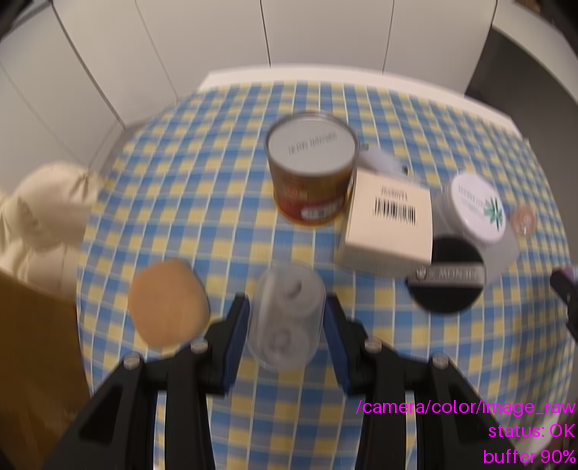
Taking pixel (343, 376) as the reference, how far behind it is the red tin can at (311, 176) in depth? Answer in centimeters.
5.2 cm, approximately.

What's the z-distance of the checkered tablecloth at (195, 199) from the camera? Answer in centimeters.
That's 18.7 cm.

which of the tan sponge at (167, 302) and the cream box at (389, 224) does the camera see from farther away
The tan sponge, I'd say.

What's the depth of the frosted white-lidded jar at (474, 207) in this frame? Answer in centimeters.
It's about 12.2 cm away.

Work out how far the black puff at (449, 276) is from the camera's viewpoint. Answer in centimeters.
Looks like 12.0 cm.

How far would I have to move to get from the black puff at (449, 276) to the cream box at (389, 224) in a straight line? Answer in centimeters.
5.6 cm or so.

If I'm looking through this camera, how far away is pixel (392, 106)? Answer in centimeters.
Looks like 22.4 cm.

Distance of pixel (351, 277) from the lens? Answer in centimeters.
Around 15.3 cm.

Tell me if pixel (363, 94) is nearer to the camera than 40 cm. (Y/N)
Y.

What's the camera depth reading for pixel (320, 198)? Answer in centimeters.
Close to 13.6 cm.

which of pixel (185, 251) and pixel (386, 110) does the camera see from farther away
Pixel (386, 110) is further.

